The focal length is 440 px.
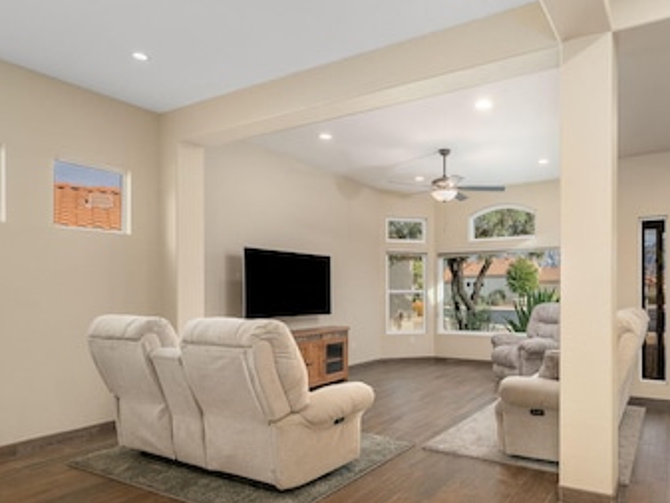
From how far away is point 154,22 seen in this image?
3639 millimetres

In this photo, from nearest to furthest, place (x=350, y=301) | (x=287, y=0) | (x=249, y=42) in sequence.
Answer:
(x=287, y=0)
(x=249, y=42)
(x=350, y=301)

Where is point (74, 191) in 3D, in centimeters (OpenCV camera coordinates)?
(-219, -47, 478)

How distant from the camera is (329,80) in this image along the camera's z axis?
3806 millimetres

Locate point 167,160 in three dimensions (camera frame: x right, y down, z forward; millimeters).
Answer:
(-1553, -880, 5218)

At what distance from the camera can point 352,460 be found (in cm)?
321

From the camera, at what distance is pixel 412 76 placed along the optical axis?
3257mm

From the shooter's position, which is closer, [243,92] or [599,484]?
[599,484]

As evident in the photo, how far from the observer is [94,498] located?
121 inches

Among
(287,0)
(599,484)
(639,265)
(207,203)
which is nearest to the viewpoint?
(599,484)

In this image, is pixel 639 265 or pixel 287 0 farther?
pixel 639 265

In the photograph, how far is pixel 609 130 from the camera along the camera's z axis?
2.26m

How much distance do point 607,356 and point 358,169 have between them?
515 centimetres

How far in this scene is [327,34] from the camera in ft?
11.2

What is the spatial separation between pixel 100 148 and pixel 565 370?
15.1ft

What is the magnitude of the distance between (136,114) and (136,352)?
275 cm

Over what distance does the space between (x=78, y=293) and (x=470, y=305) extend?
222 inches

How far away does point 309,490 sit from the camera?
9.22ft

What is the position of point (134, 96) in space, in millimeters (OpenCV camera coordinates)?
(-1729, -1405, 4946)

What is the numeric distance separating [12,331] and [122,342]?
1.33 meters

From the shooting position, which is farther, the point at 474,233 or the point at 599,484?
the point at 474,233

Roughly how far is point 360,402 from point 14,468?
8.75 feet

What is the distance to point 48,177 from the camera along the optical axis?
461cm
